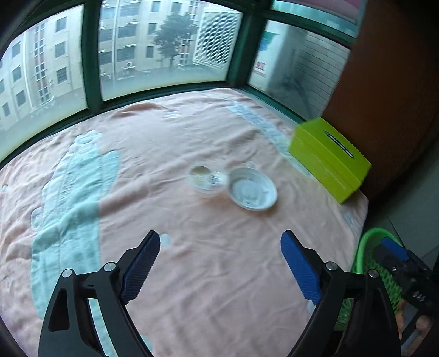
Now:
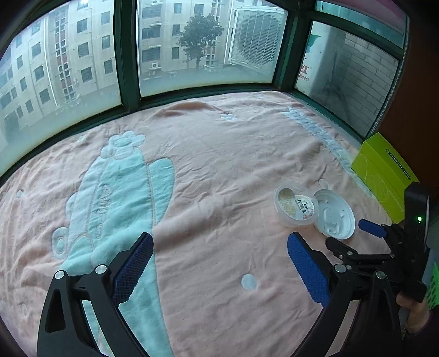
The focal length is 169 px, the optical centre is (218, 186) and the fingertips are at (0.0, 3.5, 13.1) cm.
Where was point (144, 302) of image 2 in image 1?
[89, 254]
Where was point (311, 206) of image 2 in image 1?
[223, 180]
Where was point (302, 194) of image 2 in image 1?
[218, 171]
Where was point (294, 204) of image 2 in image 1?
[206, 178]
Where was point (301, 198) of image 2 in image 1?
[215, 174]
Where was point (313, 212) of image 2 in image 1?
[222, 184]
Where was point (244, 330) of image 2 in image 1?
[160, 280]
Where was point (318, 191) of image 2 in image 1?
[236, 169]
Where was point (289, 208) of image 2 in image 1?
[198, 180]
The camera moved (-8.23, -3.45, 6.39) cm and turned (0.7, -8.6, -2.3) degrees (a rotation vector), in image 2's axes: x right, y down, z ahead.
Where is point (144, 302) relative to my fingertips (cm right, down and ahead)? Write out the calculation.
In image 1: (89, 254)
Lens distortion: too large to triangulate
Depth ≈ 14.4 cm
Right of the camera ≈ -8.4 cm
Down from the camera ≈ 13.1 cm
From the fingertips = (right, down, depth) − fingertips = (-8.4, 13.1, 14.4) − (0.0, 3.5, 13.1) = (-8.4, 9.6, 1.3) cm
If I closed now, would that point be between the fingertips? no
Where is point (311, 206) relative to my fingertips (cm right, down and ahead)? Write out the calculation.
In image 1: (223, 180)
Lens distortion: too large to triangulate
Depth ≈ 21.0 cm
Right of the camera ≈ 13.0 cm
Down from the camera ≈ 2.8 cm
From the fingertips = (right, down, depth) − fingertips = (13.0, 2.8, 21.0) − (0.0, 3.5, 13.1) = (13.0, -0.7, 7.9) cm
If I closed now, would that point be between the fingertips? no
